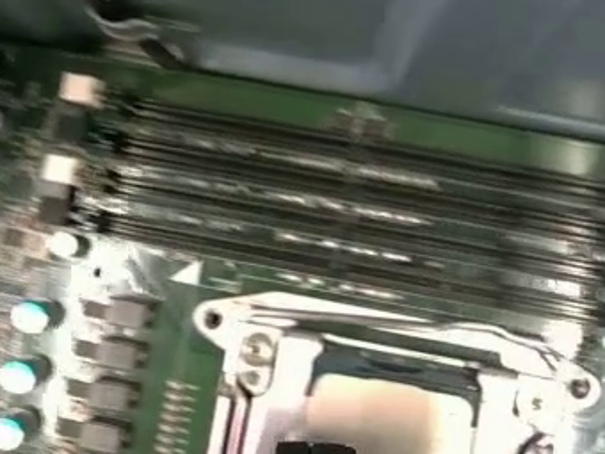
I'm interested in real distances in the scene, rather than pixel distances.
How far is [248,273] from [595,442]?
0.098 metres

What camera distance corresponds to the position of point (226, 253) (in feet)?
0.604

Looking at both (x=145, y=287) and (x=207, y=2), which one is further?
(x=145, y=287)

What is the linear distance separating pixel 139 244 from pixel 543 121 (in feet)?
0.359

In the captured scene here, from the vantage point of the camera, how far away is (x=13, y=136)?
0.610 ft

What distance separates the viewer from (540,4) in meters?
0.119

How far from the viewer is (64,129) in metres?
0.170

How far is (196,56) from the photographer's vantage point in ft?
0.609

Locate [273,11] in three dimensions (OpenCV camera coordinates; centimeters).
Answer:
(-0.6, -4.6, 14.9)

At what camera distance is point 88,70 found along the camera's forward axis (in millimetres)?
187

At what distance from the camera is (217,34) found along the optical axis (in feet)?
0.561

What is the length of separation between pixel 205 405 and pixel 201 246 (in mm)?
41

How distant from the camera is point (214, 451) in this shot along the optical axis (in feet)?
0.582

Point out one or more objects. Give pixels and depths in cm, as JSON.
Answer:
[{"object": "cpu", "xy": [404, 424], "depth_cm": 17.6}, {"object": "metal-framed motherboard socket", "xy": [237, 381], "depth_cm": 17.9}]

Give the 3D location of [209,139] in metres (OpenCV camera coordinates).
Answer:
(-0.025, -0.023, 0.185)

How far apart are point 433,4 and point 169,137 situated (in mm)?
84

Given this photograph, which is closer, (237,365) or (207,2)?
(207,2)
